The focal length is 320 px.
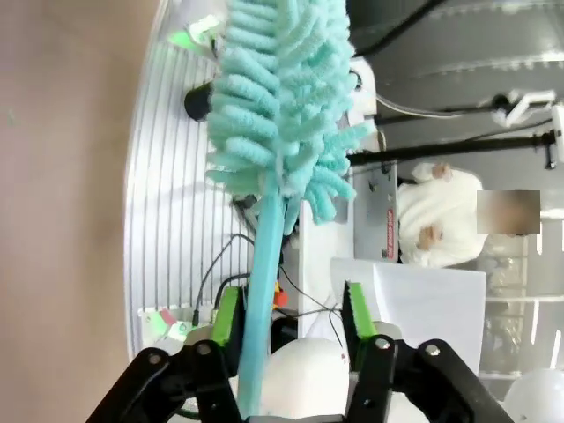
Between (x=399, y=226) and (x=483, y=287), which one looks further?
(x=399, y=226)

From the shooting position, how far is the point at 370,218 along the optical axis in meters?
0.991

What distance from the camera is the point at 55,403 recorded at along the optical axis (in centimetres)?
29.9

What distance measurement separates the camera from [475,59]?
206.9 cm

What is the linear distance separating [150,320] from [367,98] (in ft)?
3.853

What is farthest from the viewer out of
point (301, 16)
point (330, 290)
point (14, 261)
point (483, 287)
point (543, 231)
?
point (543, 231)

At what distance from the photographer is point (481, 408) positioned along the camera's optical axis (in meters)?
0.065

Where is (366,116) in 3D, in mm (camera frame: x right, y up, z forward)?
(344, 408, 1240)

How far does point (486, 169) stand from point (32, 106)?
249.5 centimetres

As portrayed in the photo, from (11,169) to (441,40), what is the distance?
9.918ft

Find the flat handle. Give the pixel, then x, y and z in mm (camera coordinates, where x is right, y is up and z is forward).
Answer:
[262,290], at (-8, -29, 124)

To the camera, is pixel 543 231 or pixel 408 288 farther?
pixel 543 231

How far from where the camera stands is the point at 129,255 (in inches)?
22.17

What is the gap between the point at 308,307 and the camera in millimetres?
828

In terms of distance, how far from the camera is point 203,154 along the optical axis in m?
0.715

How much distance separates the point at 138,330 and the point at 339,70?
0.602m

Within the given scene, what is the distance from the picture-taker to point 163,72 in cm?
62.3

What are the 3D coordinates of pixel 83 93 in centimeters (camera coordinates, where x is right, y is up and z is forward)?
(-27.7, 17.1, 36.3)
